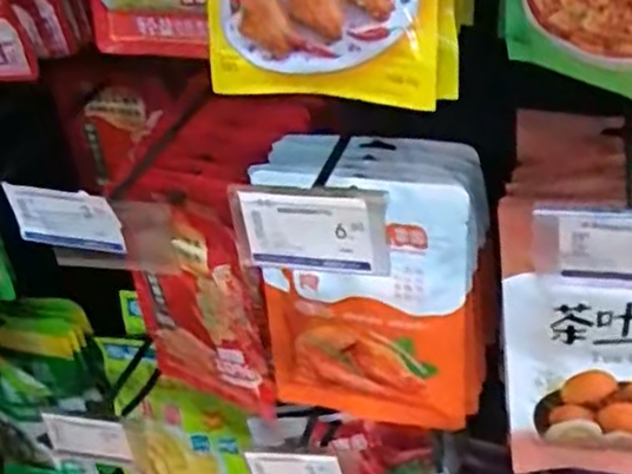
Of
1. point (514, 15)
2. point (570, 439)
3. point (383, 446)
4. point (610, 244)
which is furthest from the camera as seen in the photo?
point (383, 446)

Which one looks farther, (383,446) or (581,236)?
(383,446)

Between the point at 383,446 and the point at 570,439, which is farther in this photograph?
the point at 383,446

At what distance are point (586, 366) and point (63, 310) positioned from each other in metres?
0.485

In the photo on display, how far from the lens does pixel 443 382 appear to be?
485 mm

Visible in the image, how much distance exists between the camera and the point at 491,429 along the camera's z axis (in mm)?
556

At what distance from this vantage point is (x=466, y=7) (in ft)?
1.555

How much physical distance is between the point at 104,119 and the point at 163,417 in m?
0.254

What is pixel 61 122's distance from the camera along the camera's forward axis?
63.7cm

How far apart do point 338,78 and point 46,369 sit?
0.493 meters

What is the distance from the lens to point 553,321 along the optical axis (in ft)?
1.392

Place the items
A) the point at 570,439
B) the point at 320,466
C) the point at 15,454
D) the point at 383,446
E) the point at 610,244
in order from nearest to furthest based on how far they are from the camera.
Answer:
the point at 610,244 → the point at 570,439 → the point at 320,466 → the point at 383,446 → the point at 15,454

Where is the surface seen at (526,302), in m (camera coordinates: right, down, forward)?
(0.112, 0.035, 0.425)

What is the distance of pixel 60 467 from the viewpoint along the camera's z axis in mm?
797

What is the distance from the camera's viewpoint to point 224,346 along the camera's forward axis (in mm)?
528

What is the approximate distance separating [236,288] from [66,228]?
108 millimetres

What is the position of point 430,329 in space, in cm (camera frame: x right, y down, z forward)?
(6.7, 5.4, 46.4)

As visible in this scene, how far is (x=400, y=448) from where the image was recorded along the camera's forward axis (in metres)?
0.594

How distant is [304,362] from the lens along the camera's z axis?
51.6 centimetres

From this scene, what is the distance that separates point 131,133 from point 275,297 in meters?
0.241

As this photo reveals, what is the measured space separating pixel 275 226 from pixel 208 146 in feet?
0.482

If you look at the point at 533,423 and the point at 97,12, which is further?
the point at 97,12

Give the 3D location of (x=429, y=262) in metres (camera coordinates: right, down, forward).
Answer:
(0.064, 0.014, 0.449)
